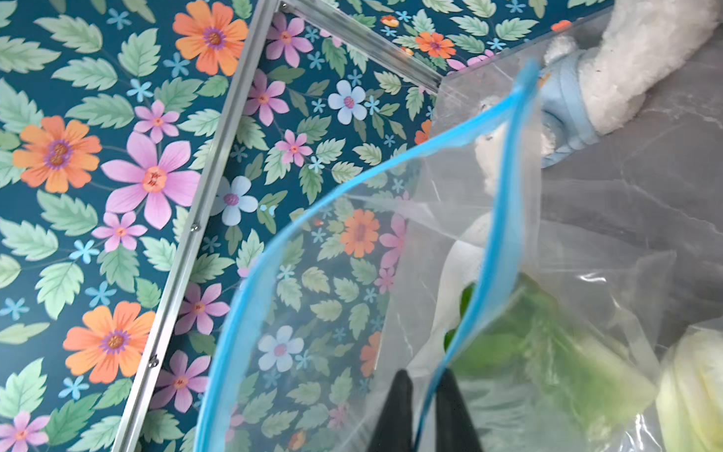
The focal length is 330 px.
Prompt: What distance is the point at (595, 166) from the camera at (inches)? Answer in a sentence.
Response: The range from the camera to the point at (595, 166) is 14.3 in.

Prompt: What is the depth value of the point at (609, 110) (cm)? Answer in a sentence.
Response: Looking through the camera, the point at (609, 110) is about 28.1 cm away.

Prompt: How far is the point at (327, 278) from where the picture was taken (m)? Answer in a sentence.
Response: In camera coordinates, the point at (327, 278) has a depth of 0.686 m.

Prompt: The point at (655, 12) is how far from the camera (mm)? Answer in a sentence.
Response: From where the picture was taken, the point at (655, 12) is about 225 mm away.

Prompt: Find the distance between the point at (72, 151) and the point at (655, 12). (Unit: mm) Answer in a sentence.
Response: The point at (72, 151) and the point at (655, 12) sit about 766 mm from each other.

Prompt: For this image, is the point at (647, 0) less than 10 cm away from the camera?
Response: No.

